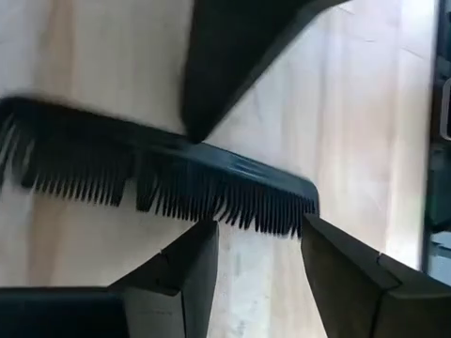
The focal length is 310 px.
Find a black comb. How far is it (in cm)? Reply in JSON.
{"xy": [73, 151], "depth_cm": 9.4}
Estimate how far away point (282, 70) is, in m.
0.139
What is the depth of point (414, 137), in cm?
19.9
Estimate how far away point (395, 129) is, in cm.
18.8
